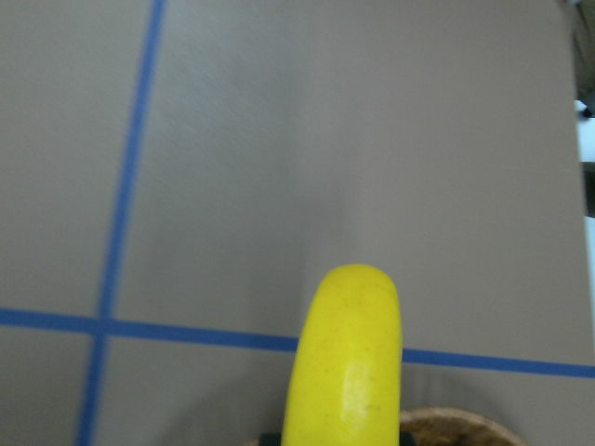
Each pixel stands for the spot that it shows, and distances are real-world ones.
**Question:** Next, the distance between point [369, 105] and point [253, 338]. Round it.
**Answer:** 21cm.

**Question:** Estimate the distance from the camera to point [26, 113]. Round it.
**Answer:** 29cm.

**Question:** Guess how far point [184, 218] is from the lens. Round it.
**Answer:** 30cm.

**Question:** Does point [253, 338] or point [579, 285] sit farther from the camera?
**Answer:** Point [579, 285].

